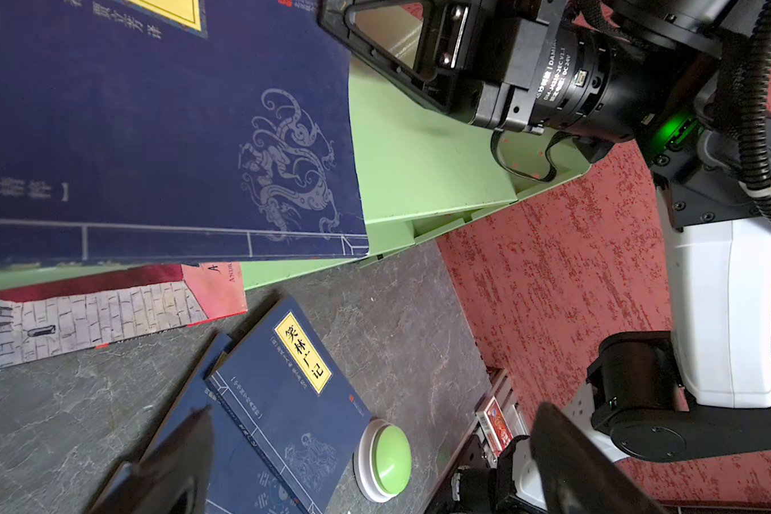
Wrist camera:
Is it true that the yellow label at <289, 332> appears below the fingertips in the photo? No.
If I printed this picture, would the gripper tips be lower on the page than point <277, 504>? No.
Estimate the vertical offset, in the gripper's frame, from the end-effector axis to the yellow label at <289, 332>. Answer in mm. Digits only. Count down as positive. 237
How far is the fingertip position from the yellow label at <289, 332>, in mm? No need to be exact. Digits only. 378
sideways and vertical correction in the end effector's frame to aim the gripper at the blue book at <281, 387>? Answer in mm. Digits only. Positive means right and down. (-101, 265)
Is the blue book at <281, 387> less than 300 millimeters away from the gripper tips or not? No.
